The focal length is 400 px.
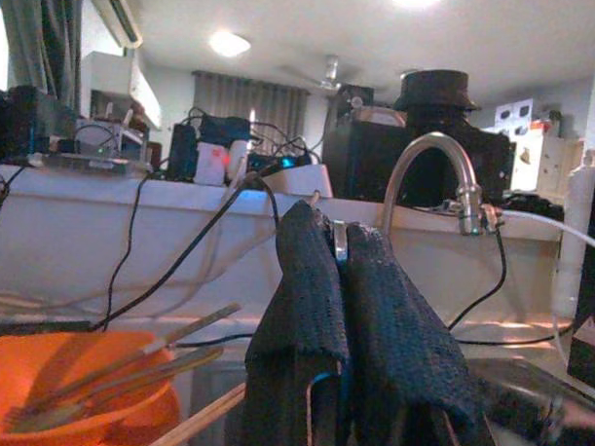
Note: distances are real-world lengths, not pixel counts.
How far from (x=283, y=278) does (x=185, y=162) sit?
1.767 feet

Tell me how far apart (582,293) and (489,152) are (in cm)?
26.8

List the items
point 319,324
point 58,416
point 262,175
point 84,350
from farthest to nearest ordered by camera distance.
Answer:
point 262,175
point 84,350
point 58,416
point 319,324

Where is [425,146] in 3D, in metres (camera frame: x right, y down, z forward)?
(0.155, -0.093, 0.473)

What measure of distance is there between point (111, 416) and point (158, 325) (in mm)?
194

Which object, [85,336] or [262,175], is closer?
[85,336]

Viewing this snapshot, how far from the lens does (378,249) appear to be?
8.1 centimetres

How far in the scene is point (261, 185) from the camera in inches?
21.69

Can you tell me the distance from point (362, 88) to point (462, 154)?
43.7 cm

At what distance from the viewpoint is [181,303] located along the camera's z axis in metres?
0.524

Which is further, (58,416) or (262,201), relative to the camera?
(262,201)

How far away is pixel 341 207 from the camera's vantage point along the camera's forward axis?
0.572 m

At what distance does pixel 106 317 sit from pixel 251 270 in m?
0.190

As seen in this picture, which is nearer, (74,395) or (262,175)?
(74,395)

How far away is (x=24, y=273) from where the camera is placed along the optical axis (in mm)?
483

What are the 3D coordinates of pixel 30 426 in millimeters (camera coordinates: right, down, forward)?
(-227, 173, 333)

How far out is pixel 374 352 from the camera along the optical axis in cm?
6.1

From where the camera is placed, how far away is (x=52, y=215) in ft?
1.587

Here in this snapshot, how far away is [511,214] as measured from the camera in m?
0.433

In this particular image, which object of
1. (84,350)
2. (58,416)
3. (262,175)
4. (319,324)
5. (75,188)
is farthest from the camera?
(262,175)

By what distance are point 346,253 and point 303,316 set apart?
0.024 metres

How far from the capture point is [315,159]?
0.556 meters

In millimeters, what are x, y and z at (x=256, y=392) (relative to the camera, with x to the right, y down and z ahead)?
(-6, 27, 61)
